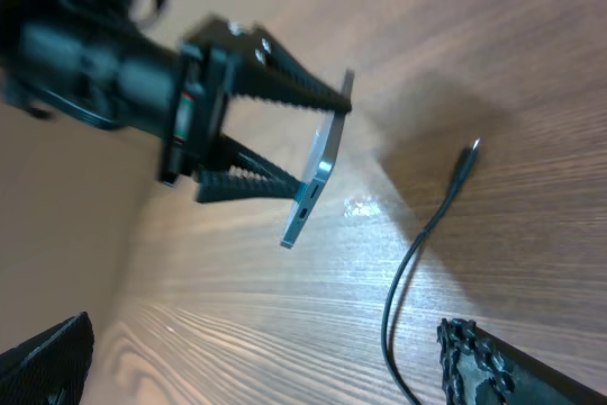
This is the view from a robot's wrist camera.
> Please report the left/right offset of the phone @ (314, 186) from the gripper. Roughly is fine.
24 mm to the right
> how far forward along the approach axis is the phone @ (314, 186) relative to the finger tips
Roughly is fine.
108 mm
